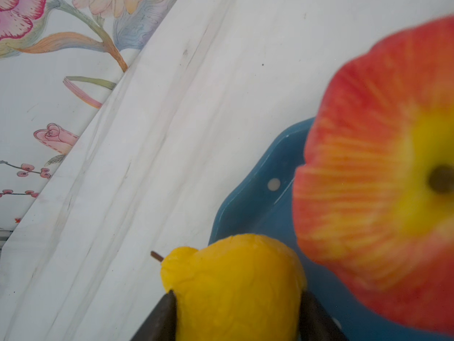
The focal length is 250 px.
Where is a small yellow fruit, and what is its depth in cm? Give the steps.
Pixel: (238, 284)
Endpoints: (176, 329), (300, 302)
Size in pixels = √((300 − 176)² + (329 − 302)²) = 127 px
Real size ≈ 4.2 cm
Depth = focal length × real size ÷ size in pixels = 250 × 4.2 ÷ 127 = 8.3 cm
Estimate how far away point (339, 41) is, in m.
0.141
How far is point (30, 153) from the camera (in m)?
0.386
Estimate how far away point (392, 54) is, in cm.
4.6
